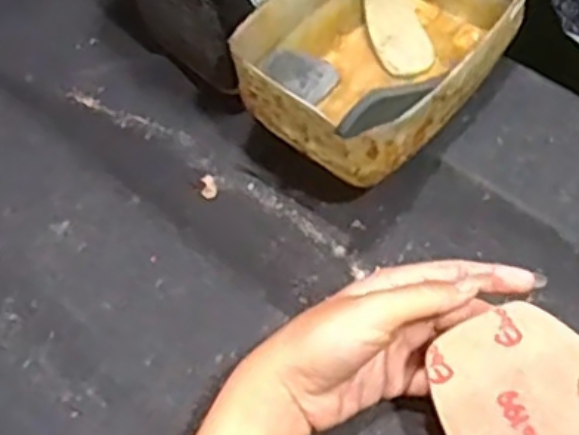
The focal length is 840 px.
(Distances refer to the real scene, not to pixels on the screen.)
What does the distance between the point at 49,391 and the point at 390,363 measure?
0.599 ft

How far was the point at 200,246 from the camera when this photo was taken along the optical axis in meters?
0.524

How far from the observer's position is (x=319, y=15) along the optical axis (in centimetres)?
56.1

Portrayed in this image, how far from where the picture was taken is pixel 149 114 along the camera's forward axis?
62.4 centimetres

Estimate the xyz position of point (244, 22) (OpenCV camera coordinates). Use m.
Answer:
(-0.026, -0.116, 0.503)

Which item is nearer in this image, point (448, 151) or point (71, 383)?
point (71, 383)

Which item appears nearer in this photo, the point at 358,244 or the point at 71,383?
the point at 71,383

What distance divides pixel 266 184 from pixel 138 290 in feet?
0.395

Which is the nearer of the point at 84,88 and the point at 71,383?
the point at 71,383

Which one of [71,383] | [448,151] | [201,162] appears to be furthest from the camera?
[201,162]

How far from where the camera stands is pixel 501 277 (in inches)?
16.55

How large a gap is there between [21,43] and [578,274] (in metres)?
0.427

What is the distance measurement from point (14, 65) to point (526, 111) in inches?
14.34

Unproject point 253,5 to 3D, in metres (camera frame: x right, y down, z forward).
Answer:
(-0.021, -0.129, 0.510)

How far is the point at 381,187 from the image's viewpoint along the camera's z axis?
53.9cm

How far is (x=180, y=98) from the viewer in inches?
24.44

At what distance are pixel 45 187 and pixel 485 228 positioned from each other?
0.272 m

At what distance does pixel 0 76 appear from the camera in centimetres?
61.9

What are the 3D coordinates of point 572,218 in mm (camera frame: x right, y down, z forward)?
(171, 1, 493)

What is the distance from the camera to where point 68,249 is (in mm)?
521

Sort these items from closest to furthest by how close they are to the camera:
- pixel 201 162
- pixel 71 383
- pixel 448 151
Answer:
pixel 71 383 → pixel 448 151 → pixel 201 162

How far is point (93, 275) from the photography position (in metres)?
0.509

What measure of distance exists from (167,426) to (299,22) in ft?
0.855
